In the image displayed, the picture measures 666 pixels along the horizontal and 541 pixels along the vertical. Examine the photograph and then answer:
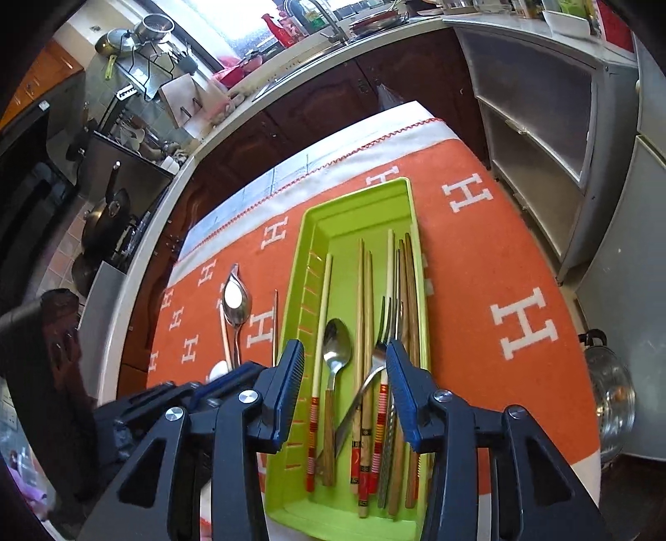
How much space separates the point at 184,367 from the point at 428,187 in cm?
43.9

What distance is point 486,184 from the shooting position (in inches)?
8.93

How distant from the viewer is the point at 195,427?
0.063 m

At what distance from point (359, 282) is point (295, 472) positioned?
7.20 inches

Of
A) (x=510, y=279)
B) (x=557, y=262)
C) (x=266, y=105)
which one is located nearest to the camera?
(x=510, y=279)

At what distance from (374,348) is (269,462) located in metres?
0.127

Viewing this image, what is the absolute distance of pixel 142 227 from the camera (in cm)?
69.3

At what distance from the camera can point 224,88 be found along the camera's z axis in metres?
0.996

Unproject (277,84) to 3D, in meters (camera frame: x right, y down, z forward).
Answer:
(-0.242, -0.732, 0.694)

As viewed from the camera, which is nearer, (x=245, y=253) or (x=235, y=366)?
(x=235, y=366)

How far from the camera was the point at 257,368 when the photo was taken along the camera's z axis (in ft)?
0.515

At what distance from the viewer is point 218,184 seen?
36.51 inches

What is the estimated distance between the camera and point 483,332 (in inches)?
6.73

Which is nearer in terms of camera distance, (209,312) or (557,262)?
(209,312)

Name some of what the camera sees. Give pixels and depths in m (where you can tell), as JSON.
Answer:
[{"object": "steel fork", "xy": [378, 354], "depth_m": 0.197}, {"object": "wooden-handled spoon", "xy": [337, 345], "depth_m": 0.212}, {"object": "steel pot", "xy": [612, 395]}, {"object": "green tray", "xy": [357, 195], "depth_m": 0.245}]

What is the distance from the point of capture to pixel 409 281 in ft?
0.709

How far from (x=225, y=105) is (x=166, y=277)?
0.902 m

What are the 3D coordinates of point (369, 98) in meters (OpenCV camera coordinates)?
(0.090, -0.663, 0.727)
